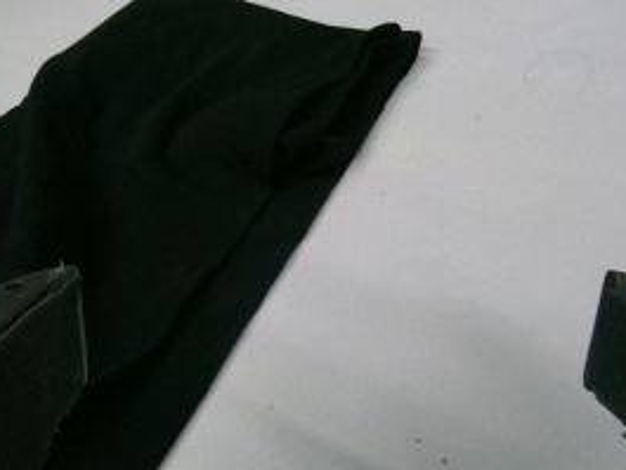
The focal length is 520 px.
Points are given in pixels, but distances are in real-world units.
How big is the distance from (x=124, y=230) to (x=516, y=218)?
0.159m

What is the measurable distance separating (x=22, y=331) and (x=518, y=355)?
141 millimetres

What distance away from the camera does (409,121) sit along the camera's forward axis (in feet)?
0.792

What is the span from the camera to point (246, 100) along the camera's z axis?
0.846 ft

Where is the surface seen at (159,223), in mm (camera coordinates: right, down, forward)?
(-66, -5, 218)

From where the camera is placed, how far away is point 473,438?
148mm

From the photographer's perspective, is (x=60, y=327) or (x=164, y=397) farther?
(x=164, y=397)

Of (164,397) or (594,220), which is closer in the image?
(164,397)

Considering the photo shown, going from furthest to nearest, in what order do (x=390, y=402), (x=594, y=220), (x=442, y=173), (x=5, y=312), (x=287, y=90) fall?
(x=287, y=90) > (x=442, y=173) > (x=594, y=220) > (x=390, y=402) > (x=5, y=312)

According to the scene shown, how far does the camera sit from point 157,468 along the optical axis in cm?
15.4

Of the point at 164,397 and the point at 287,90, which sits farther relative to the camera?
the point at 287,90

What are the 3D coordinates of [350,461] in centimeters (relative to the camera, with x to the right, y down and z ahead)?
(1.1, 6.6, 14.9)

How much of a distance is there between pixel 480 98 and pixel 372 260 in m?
0.104

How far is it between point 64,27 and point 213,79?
16.8 centimetres

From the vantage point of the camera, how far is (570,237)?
18.6 centimetres

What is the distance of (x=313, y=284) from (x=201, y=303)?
0.042 m

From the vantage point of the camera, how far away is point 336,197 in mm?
218

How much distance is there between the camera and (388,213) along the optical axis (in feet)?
0.681

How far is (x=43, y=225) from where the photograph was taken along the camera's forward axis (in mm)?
223

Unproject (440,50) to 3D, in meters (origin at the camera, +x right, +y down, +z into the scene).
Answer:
(0.066, -0.096, 0.273)

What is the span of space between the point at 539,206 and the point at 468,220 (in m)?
0.026

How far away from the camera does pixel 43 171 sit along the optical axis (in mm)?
245

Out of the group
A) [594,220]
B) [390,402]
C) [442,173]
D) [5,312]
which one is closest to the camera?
[5,312]
